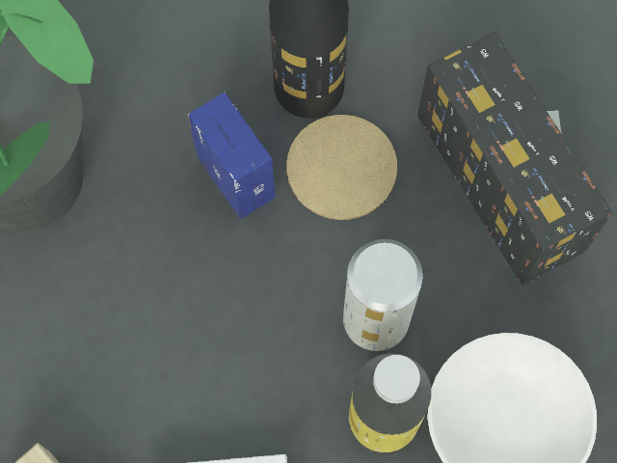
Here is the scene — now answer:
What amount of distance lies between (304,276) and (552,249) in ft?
0.669

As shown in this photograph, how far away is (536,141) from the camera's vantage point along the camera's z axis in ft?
3.132

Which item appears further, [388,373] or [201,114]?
[201,114]

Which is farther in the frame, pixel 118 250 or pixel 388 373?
pixel 118 250

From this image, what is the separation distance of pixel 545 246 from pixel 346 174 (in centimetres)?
19.5

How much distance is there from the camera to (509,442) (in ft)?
3.214

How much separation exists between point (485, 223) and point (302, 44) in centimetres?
22.1

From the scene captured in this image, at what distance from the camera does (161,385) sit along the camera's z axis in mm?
998

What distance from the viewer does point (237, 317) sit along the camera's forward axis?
1.015 metres

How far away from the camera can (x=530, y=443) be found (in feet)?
3.213

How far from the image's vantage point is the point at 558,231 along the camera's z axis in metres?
0.932

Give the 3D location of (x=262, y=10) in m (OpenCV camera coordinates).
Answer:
(-0.040, -0.193, 1.100)

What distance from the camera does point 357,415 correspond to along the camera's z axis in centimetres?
89.2

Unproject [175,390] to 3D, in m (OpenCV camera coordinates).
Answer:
(-0.105, 0.125, 0.997)

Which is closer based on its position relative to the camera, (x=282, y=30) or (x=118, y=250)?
(x=282, y=30)

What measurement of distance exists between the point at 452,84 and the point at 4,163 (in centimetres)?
34.3

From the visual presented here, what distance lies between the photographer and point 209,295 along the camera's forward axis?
1.021 meters
